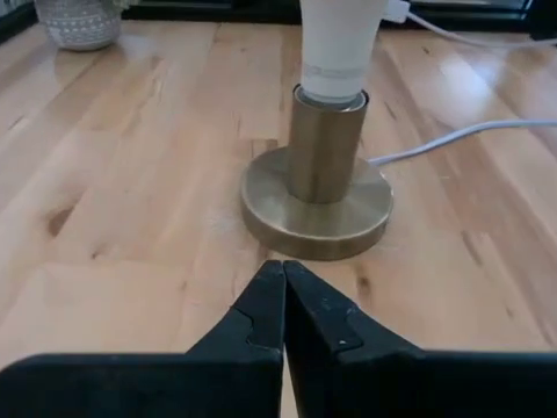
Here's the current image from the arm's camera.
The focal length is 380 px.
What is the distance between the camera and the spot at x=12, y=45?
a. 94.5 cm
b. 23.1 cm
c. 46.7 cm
c. 46.7 cm
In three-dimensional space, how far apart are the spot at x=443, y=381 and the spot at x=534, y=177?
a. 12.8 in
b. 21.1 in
a. 12.8 in
